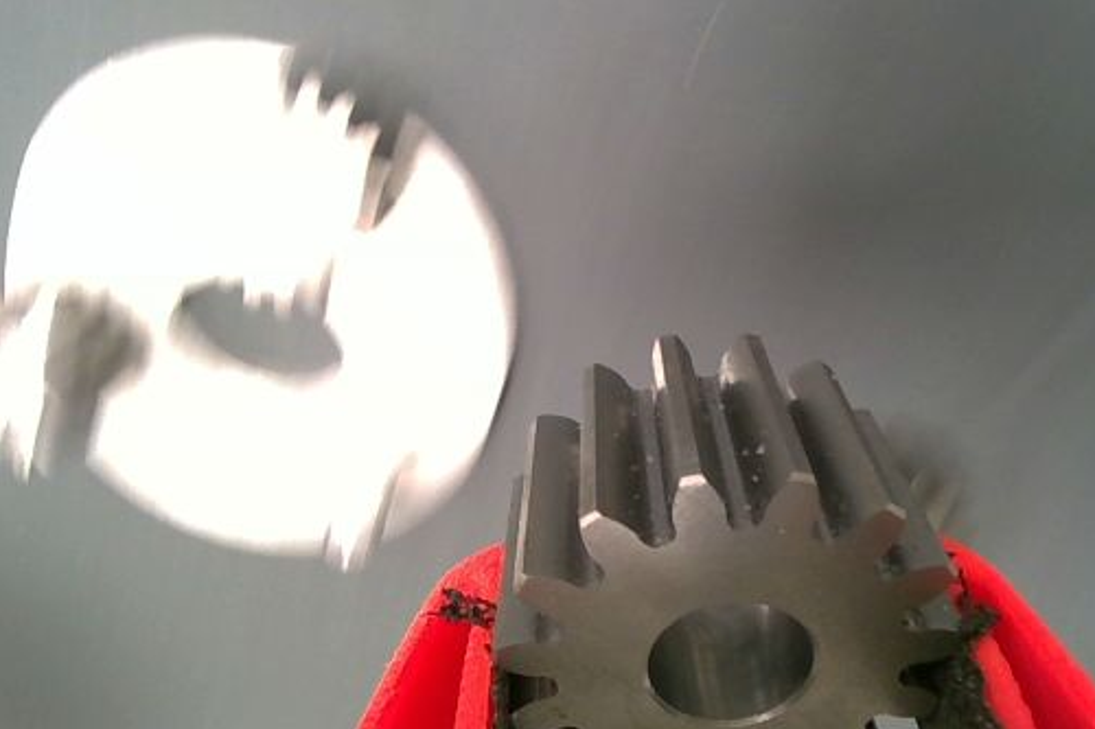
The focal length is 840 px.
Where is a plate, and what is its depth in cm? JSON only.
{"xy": [257, 292], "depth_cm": 22.4}
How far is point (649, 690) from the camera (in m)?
0.077
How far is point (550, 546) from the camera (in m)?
0.073
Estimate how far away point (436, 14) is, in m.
0.197
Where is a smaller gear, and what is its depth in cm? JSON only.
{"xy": [725, 644], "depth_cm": 8.3}
